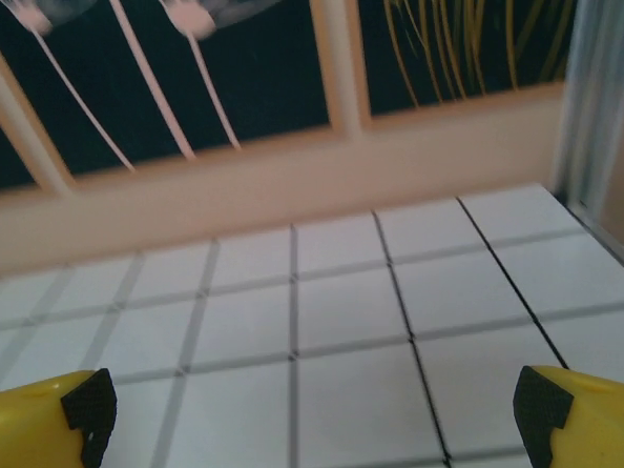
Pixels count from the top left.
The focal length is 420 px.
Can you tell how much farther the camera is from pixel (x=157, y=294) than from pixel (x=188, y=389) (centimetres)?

10.8 centimeters

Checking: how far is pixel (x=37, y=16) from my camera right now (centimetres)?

38.5 centimeters

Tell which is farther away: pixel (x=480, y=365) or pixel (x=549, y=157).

Pixel (x=549, y=157)

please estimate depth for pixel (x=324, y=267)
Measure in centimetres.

43.9 centimeters

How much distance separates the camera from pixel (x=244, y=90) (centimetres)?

43.0 centimeters

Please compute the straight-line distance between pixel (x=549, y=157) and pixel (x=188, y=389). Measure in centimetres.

45.9 centimeters

